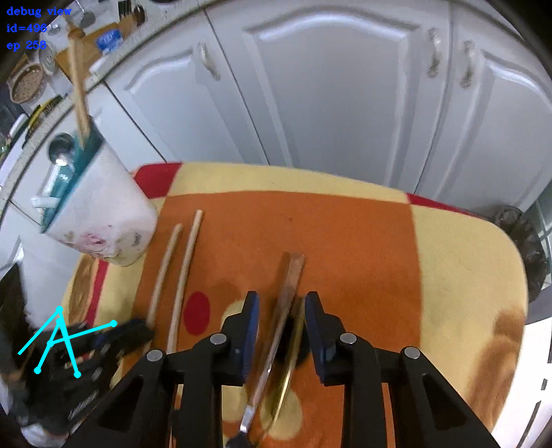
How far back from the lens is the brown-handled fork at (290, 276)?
15.1 cm
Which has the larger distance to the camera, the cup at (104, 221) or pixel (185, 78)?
pixel (185, 78)
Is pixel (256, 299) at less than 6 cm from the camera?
no
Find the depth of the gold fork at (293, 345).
12.9 cm
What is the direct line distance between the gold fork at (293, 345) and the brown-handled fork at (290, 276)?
4.9 cm
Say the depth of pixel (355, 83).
30.2 cm
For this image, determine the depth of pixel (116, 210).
15.5 cm
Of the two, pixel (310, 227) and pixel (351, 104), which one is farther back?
pixel (351, 104)
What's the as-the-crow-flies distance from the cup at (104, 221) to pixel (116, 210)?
1.6 cm
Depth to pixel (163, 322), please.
16.1 cm
